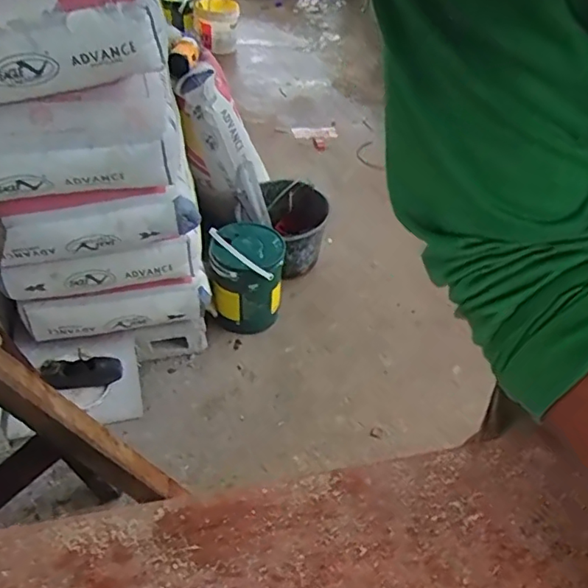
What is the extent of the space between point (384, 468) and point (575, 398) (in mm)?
308

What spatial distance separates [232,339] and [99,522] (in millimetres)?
926

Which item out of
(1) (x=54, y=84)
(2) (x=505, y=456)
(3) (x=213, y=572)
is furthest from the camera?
(1) (x=54, y=84)

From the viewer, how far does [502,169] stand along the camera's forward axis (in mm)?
258

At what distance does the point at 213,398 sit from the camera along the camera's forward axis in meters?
1.260

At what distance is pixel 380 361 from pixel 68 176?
0.839m

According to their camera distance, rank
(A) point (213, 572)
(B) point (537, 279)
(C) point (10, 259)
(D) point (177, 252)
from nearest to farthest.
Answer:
(B) point (537, 279) < (A) point (213, 572) < (C) point (10, 259) < (D) point (177, 252)

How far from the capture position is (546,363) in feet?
0.879

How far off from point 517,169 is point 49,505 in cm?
106.1

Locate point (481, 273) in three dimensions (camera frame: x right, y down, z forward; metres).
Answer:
(0.096, -0.010, 0.292)

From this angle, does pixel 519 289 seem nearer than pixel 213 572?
Yes

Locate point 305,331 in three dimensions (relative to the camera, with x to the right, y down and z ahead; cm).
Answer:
(2.9, 9.9, 145.8)

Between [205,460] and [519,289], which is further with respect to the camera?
[205,460]

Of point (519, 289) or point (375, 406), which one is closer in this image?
point (519, 289)

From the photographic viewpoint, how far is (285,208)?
5.287 ft

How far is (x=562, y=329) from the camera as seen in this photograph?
267 millimetres

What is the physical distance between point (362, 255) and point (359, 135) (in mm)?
739

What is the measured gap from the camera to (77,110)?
84.3 centimetres

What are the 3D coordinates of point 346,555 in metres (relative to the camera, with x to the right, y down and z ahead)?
(0.045, 0.224, 0.470)

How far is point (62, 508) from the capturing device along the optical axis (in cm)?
104.0

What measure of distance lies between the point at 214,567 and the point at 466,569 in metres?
0.212

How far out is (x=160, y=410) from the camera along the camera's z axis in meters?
1.225

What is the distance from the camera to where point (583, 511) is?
20.37 inches
